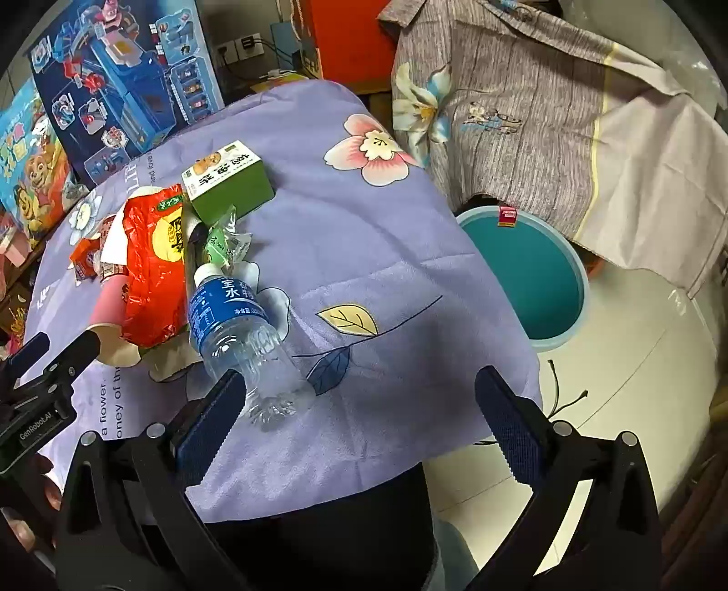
Input: So how far away from us is the point at 472,338 in this picture, in meters?
Output: 0.215 m.
Input: I wonder if the point at 521,116 is further away from the camera than the point at 208,511. (yes/no)
Output: Yes.
Input: How far off is the point at 409,181 from whoever took this picture, in meters?
Output: 0.311 m.
Input: Give the 3D distance separating the point at 409,181 and the point at 208,511. Answer in meters.
Output: 0.396 m.
